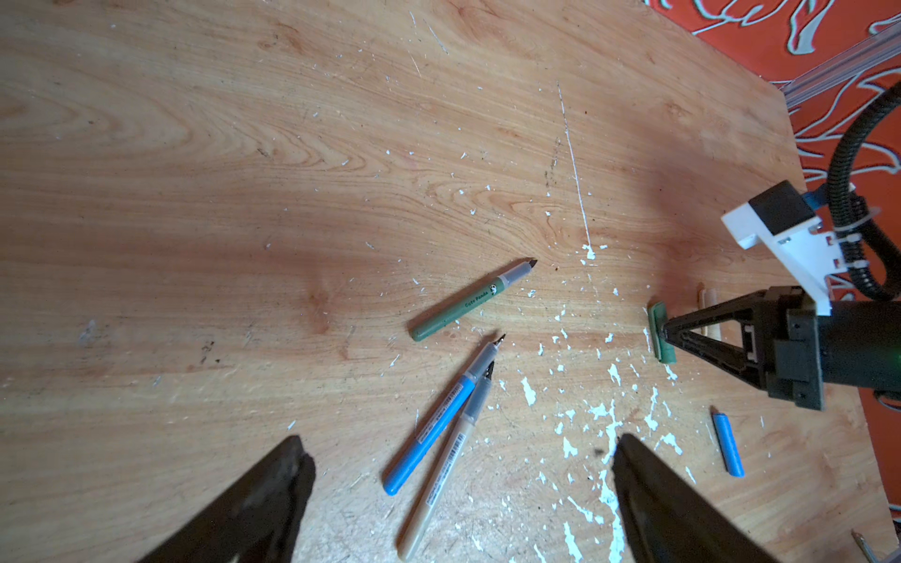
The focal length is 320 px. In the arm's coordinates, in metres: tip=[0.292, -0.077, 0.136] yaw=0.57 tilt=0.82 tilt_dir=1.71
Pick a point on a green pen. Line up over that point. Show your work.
Green pen: pixel (517, 272)
Going straight down, the gripper lands at: (375, 403)
Gap right in the picture ≈ 0.107 m
Gap up in the picture ≈ 0.088 m
Picture right, in the arm's axes = (cos(yaw), sin(yaw)) = (cos(0.57), sin(0.57)) = (0.842, 0.540)
Picture up, in the arm's axes = (-sin(yaw), cos(yaw)) = (-0.540, 0.842)
Move = gap right × picture right + gap up × picture up = 0.107 × (0.842, 0.540) + 0.088 × (-0.540, 0.842) = (0.043, 0.132) m
New position = tip + move = (0.292, -0.077) + (0.043, 0.132) = (0.335, 0.055) m
Length of the move = √(0.043² + 0.132²) = 0.139 m
Lined up before the move (within 0.02 m)? 0.139 ≥ 0.02, so no
